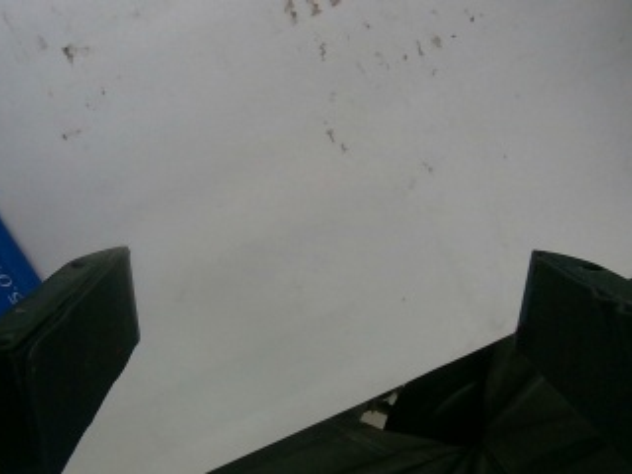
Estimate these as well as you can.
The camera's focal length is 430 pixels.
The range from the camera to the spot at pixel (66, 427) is 2.7 inches.
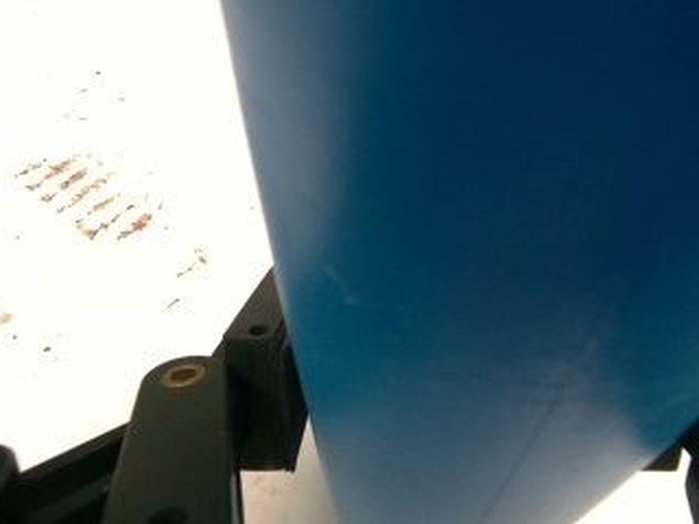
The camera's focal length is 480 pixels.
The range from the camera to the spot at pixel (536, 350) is 1.9 inches.
